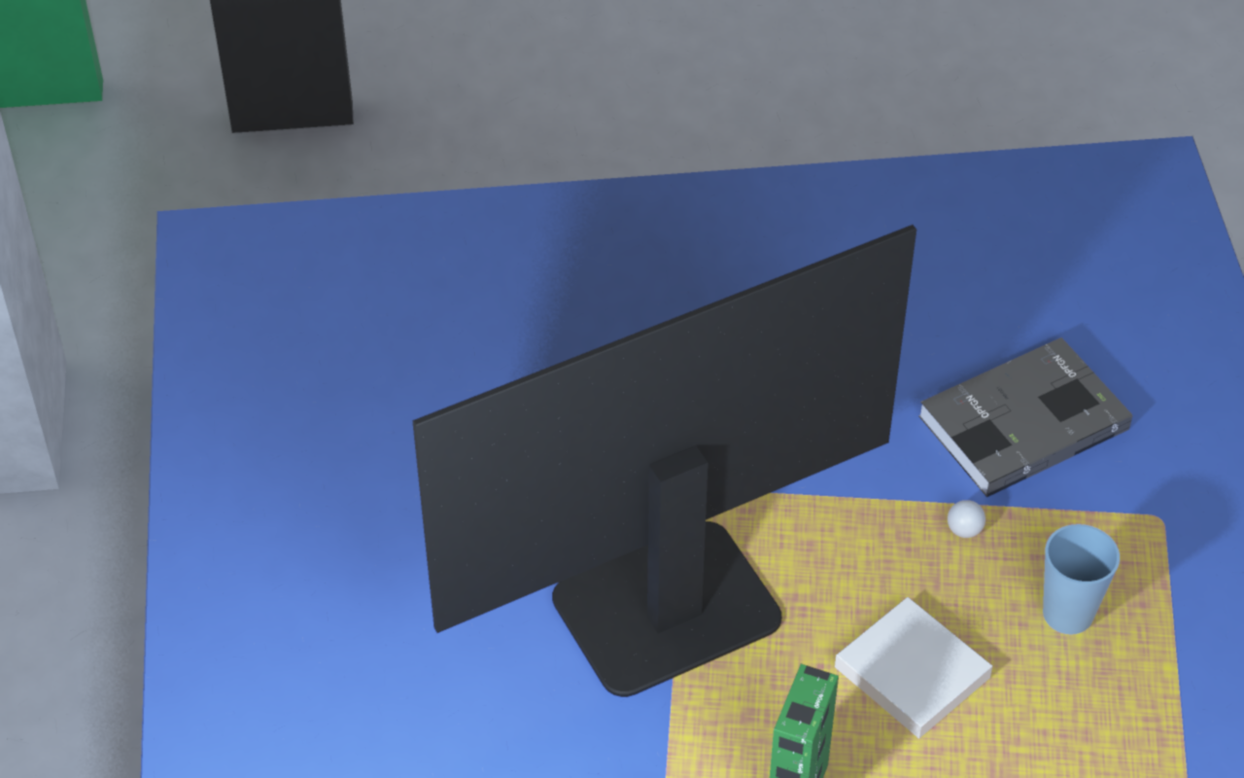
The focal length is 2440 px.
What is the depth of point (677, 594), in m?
2.651
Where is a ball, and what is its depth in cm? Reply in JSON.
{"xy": [966, 518], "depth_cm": 275.5}
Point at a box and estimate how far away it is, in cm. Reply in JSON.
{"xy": [805, 725], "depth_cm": 242.0}
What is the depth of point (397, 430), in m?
2.890
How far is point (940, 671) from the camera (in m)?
2.638
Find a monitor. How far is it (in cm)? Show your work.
Pixel: (662, 464)
Opposite edges: (431, 593), (892, 412)
Span in the image = sqrt((892 - 431)^2 + (593 - 412)^2) = 495 px
Real span ≈ 54.8 cm
Depth = focal length * real span / span in the image = 2440 * 54.8 / 495 = 270.1 cm
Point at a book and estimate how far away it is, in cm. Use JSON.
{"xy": [1024, 416], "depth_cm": 286.7}
